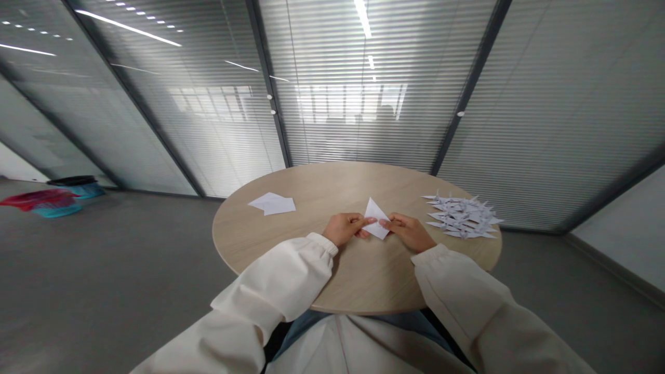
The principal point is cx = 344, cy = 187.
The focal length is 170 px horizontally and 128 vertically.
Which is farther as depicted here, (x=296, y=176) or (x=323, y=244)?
(x=296, y=176)

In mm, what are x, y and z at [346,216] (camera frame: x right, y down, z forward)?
(4, 79, 339)

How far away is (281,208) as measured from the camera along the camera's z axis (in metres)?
0.50

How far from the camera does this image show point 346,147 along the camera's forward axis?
1959 millimetres

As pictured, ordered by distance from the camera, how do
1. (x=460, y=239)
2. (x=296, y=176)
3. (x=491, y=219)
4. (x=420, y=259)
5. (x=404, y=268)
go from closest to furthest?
(x=420, y=259)
(x=404, y=268)
(x=460, y=239)
(x=491, y=219)
(x=296, y=176)

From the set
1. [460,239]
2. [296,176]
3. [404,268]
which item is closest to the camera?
[404,268]

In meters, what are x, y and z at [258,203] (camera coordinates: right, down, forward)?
(-0.267, 0.067, 0.516)

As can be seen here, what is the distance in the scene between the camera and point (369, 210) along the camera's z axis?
1.168 ft

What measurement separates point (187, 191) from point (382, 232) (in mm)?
2462

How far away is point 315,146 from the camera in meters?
1.94

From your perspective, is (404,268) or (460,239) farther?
(460,239)

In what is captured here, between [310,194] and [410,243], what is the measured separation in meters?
0.40

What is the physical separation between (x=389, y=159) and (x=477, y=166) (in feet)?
2.62

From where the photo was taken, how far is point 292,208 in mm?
507

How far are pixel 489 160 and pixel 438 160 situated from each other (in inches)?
11.10

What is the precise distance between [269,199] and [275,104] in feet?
3.05

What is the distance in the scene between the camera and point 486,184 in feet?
3.70

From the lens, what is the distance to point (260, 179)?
681 mm

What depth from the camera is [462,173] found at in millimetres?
1114

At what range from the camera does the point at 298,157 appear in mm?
1304

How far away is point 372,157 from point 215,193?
1.84 meters

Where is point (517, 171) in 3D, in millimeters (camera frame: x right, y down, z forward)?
(1101, -140, 1056)
